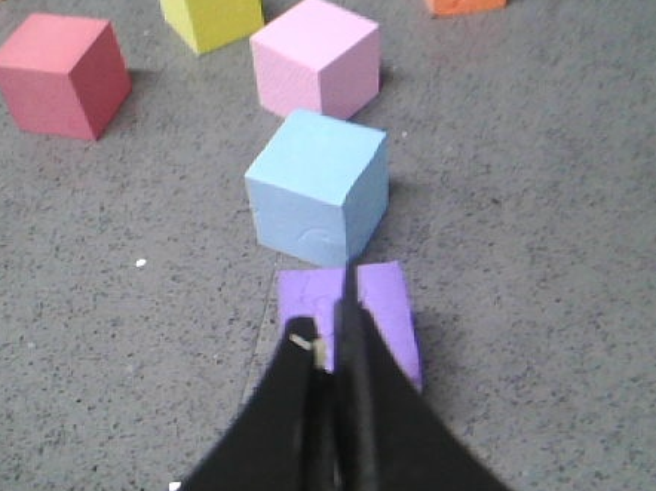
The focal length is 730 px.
- Measure how far the blue block seen at [316, 183] is from the gripper's fingertips.
- 26.6 cm.
